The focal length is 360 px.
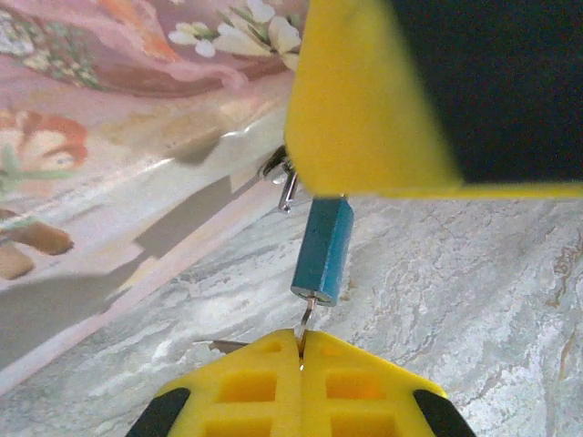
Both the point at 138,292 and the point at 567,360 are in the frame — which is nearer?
the point at 138,292

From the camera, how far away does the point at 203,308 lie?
0.14m

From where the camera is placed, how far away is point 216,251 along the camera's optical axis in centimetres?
15.4

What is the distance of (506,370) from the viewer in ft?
0.56

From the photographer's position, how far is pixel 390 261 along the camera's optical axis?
0.18 metres

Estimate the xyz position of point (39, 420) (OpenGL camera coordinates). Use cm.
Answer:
(-7.7, -6.2, -11.0)

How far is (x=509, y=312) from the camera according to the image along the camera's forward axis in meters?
0.19

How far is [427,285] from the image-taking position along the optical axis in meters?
0.18

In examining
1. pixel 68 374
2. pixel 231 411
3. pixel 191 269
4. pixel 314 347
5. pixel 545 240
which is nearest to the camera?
pixel 231 411

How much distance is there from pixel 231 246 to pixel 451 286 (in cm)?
11.5

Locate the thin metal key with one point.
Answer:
[311, 306]

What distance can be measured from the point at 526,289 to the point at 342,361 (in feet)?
0.58

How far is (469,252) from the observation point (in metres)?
0.20

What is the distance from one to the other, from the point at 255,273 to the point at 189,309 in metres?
0.03

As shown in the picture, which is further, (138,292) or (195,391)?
(138,292)

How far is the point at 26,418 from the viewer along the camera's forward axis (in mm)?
109

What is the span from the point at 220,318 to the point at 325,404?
8.8 centimetres

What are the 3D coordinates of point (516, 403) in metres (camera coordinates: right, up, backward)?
(0.106, -0.086, -0.164)

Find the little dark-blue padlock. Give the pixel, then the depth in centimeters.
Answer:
(321, 250), 8.7 centimeters
